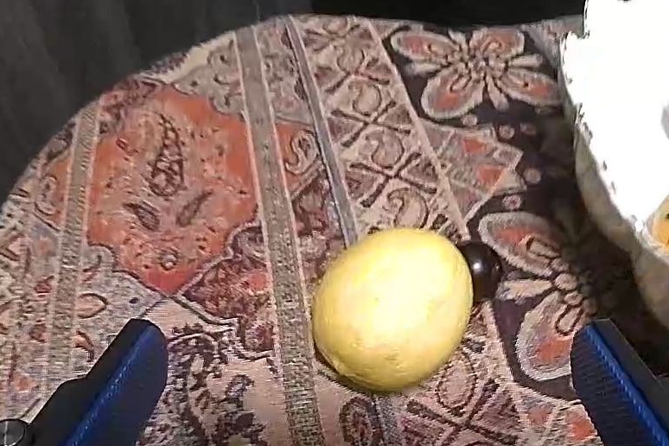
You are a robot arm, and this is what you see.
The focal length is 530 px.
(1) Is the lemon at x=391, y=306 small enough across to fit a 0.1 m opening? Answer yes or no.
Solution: Yes.
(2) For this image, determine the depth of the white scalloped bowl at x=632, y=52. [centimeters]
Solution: 27.3 cm.
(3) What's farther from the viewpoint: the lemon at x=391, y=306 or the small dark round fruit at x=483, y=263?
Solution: The small dark round fruit.
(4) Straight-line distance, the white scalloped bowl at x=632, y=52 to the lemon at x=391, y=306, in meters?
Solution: 0.212 m.
